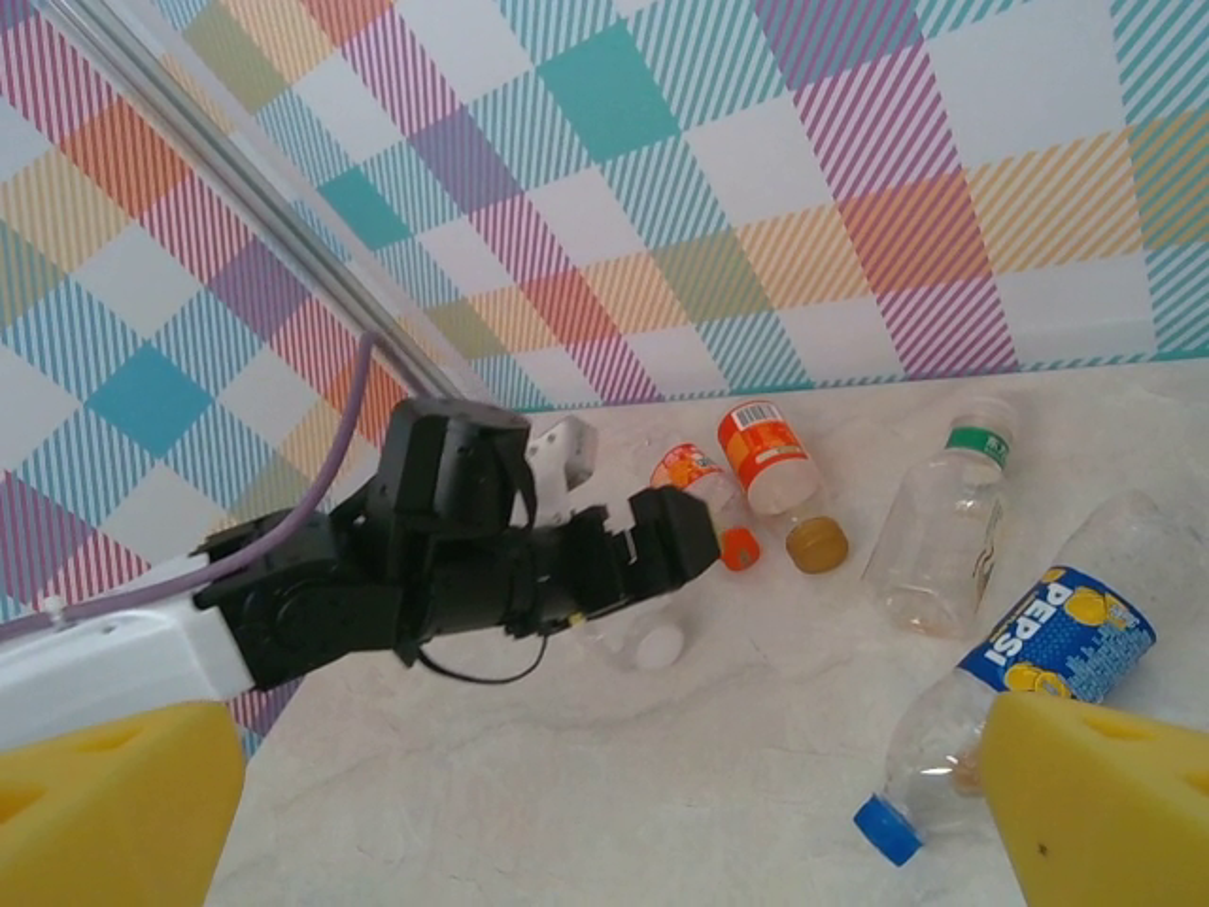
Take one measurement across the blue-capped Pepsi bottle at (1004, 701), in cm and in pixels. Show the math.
Real span ≈ 22.3 cm
Edges: (868, 838), (1181, 526)
Apparent span = √((1181 - 868)² + (838 - 526)²) = 442 px
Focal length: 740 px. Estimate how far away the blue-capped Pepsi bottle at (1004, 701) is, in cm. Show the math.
Distance = focal length × real span / apparent span = 740 × 22.3 / 442 = 37.3 cm
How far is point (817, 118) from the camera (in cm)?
49.5
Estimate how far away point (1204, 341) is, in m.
0.49
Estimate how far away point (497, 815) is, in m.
0.55
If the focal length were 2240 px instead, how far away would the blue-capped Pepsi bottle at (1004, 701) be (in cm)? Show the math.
Distance = focal length × real span / apparent span = 2240 × 22.3 / 442 = 113.0 cm
